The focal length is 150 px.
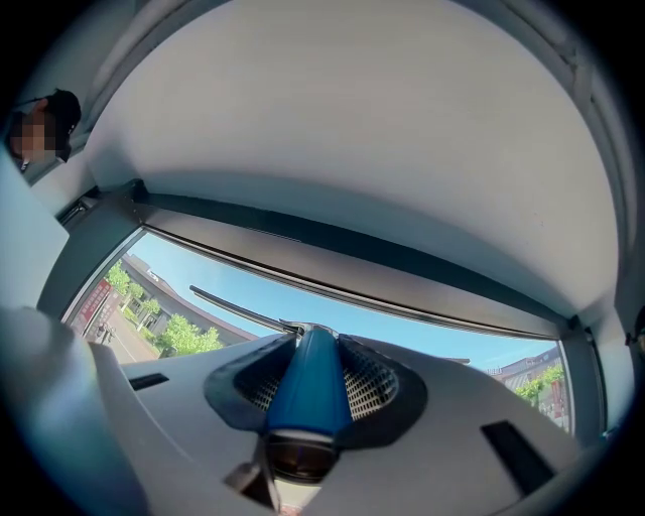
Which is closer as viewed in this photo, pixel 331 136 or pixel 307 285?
pixel 331 136

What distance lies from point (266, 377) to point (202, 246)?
29.1cm

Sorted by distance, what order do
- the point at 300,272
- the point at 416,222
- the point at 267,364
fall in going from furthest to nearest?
1. the point at 300,272
2. the point at 416,222
3. the point at 267,364

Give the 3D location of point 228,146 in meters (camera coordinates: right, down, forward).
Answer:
(-0.128, -0.159, 0.162)

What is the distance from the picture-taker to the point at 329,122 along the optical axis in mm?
126

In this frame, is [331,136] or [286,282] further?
[286,282]

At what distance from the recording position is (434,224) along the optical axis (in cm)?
17.5

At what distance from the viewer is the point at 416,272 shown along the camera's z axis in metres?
0.206

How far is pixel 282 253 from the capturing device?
0.229 meters

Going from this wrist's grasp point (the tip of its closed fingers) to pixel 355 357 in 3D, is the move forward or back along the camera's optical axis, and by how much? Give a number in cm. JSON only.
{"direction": "back", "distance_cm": 2.8}

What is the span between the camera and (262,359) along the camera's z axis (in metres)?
0.064

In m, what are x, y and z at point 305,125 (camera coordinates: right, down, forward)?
(-0.016, -0.147, 0.132)

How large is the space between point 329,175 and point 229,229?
7.16 inches

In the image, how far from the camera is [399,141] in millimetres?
122

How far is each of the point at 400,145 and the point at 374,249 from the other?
0.138 metres

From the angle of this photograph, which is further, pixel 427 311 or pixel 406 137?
pixel 427 311

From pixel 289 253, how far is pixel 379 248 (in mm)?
135

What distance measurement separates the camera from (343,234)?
220 mm

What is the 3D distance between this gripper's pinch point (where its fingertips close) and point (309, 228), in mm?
154

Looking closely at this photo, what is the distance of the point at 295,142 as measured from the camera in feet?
0.487

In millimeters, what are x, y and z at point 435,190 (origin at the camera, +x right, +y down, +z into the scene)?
(137, -83, 145)

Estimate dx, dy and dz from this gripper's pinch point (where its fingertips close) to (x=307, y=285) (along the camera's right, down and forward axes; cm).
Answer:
(-1.3, -1.2, 13.9)

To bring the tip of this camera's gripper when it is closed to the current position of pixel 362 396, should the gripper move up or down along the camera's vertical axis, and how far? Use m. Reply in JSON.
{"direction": "down", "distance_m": 0.026}

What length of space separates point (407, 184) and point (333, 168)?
9.0cm

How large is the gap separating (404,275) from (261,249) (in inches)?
8.88

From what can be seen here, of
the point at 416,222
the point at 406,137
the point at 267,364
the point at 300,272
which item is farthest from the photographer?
the point at 300,272

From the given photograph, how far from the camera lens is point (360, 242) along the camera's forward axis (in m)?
0.217
